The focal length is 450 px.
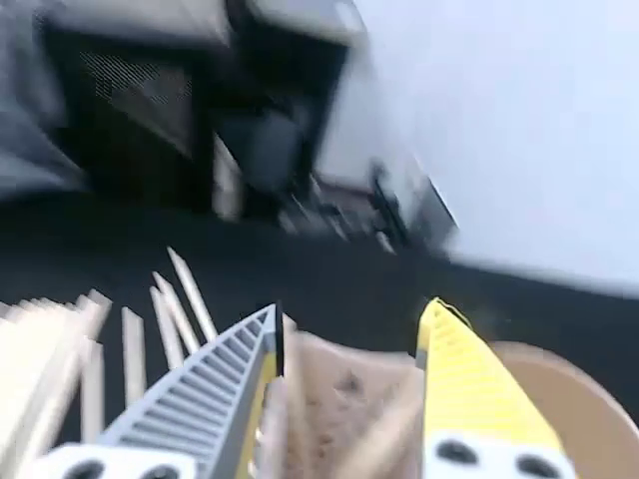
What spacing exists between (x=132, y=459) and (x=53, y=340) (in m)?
0.32

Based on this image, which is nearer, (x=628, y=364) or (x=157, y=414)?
(x=157, y=414)

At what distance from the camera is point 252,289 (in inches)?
17.78

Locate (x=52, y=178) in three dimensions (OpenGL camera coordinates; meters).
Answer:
(-0.272, 0.059, -0.484)

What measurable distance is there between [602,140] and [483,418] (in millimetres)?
1008

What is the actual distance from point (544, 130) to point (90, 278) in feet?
3.35

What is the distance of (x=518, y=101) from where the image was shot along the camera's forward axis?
113.7cm

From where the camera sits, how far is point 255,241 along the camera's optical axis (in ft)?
1.66

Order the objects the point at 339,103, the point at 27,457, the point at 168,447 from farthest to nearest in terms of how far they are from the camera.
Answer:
the point at 339,103 > the point at 27,457 > the point at 168,447

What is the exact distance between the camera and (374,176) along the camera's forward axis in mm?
2055

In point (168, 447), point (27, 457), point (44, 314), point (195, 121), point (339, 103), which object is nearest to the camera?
point (168, 447)

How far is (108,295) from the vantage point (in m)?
0.39

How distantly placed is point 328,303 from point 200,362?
1.262ft

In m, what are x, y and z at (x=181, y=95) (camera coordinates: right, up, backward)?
(-0.144, 0.156, -0.513)

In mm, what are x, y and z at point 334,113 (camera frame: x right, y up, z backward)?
(121, 557, -2099)

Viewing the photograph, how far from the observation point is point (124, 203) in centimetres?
48.4

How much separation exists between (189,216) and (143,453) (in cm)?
44.7

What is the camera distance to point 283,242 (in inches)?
20.74

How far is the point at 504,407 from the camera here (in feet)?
0.28

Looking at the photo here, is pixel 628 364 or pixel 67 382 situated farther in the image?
pixel 628 364

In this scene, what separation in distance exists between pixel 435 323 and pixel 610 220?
93.8 cm

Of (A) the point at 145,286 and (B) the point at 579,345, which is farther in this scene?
(B) the point at 579,345

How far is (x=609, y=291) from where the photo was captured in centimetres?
66.3
